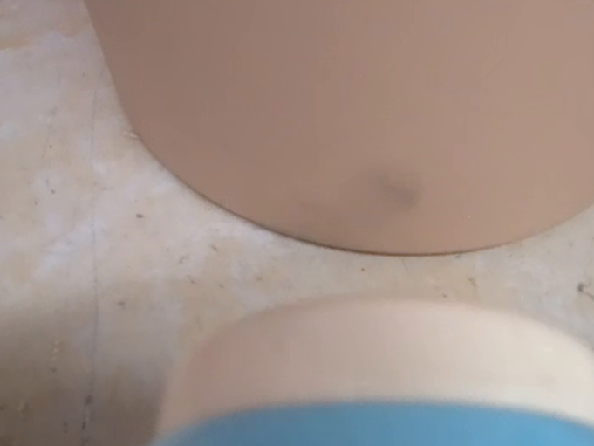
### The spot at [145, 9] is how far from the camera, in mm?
144 mm

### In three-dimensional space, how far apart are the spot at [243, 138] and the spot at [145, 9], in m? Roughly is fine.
0.03 m

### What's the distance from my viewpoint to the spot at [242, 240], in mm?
171 mm

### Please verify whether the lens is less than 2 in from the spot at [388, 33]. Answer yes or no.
no

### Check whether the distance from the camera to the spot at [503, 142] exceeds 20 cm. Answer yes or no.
no

